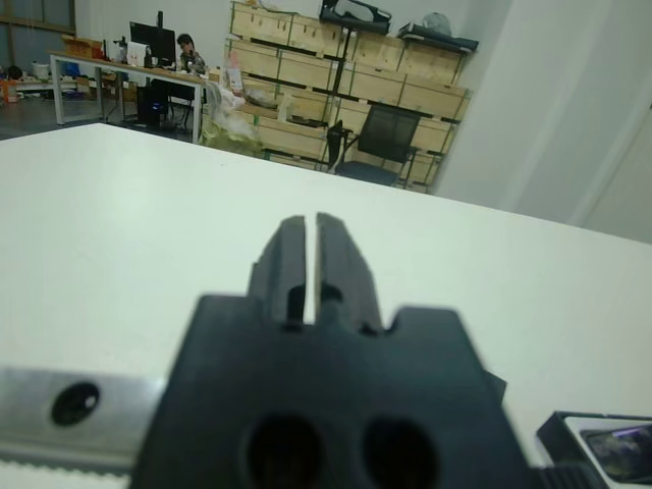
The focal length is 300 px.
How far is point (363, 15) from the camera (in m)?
2.724
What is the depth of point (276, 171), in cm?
58.9
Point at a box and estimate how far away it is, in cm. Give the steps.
Location: (77, 46)
Opposite edges: (64, 43), (102, 51)
Size in the image = √((102 - 64)² + (51 - 43)²) = 39 px
Actual size ≈ 41.4 cm
Depth = focal length · actual size / size in the image = 300 · 41.4 / 39 = 318.5 cm
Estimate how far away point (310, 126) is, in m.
2.779
